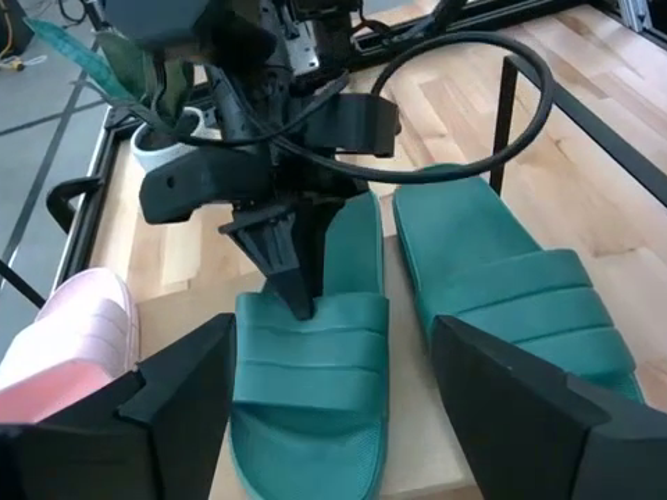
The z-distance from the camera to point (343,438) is 0.267m.
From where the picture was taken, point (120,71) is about 0.553m away.
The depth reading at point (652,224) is 0.435m.
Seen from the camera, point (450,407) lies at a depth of 0.097m.
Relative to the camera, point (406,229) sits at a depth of 0.381m.
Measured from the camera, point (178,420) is 0.065m away.
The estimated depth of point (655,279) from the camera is 0.400m.
